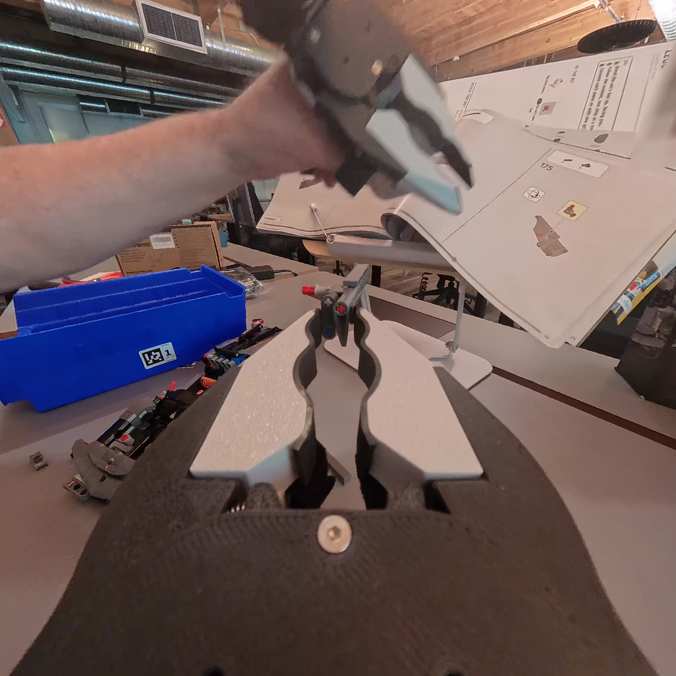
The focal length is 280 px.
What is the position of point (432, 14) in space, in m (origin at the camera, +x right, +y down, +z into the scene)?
(1.314, -4.482, 3.927)

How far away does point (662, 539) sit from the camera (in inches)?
8.28

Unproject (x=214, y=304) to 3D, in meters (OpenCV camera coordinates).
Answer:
(-0.182, -0.049, 0.418)

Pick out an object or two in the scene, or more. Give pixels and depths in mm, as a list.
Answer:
- small grey lego assembly (338, 305): 135 mm
- grey table (595, 479): 254 mm
- partly built dark lego model (146, 420): 279 mm
- blue bin (110, 329): 347 mm
- cardboard box (171, 249): 877 mm
- booklet (530, 234): 276 mm

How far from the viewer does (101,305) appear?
49.4cm

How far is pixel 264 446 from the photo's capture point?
68mm

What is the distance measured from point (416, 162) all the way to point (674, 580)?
331 millimetres

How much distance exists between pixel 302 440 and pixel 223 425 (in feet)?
0.070

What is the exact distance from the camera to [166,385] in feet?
1.281

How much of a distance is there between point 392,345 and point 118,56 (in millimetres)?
7122

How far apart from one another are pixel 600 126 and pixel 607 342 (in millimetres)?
978

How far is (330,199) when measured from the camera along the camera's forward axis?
0.413 m

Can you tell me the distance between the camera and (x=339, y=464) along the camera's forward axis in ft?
0.866

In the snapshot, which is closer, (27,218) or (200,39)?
(27,218)

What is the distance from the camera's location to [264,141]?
21.8cm

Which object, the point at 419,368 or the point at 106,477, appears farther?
the point at 106,477

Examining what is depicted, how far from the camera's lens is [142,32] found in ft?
10.461

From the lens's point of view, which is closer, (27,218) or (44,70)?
(27,218)
